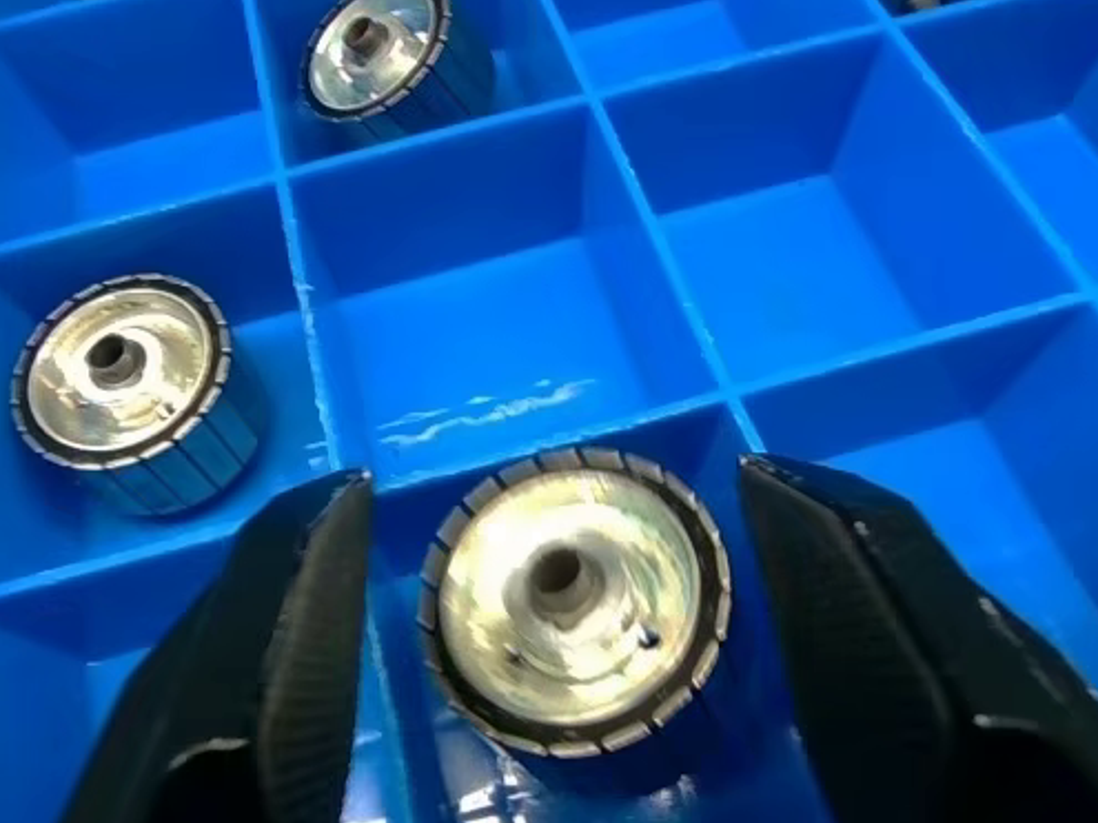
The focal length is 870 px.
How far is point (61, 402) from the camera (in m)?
0.13
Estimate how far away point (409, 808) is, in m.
0.10
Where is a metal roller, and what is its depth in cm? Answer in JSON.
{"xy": [138, 395], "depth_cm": 12.7}
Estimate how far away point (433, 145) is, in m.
0.14
